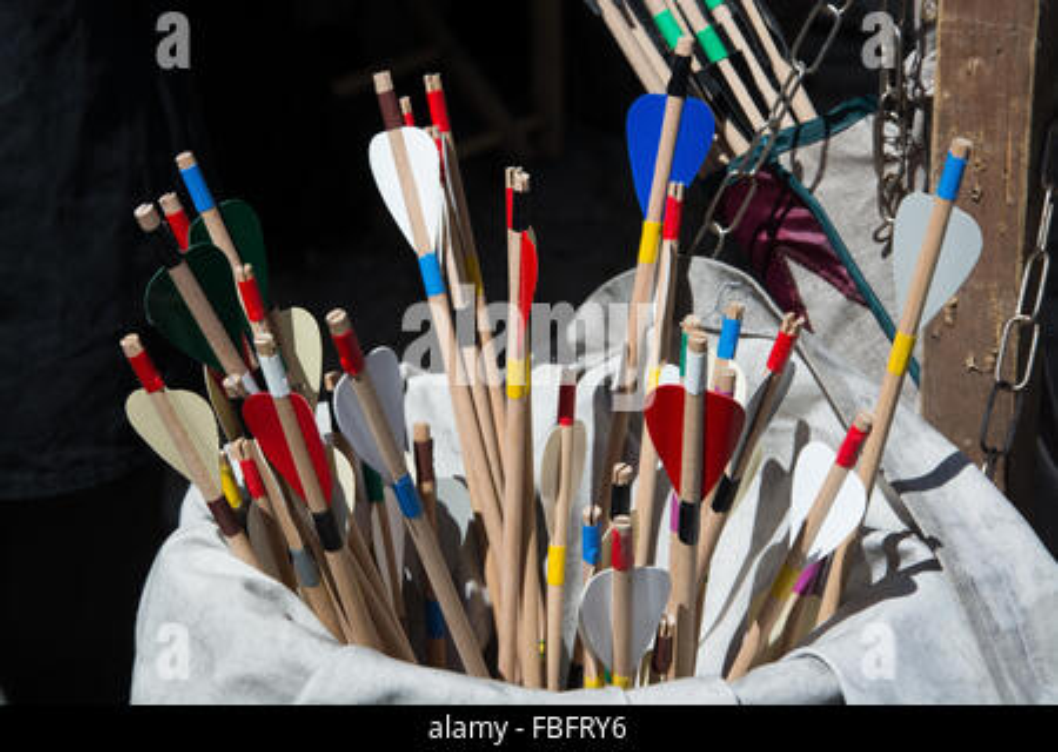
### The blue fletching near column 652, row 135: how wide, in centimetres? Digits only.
4.6

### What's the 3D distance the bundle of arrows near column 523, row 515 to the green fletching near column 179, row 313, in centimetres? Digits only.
20.4

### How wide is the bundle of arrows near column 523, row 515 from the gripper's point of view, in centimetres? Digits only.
38.5

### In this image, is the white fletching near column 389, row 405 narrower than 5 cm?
yes

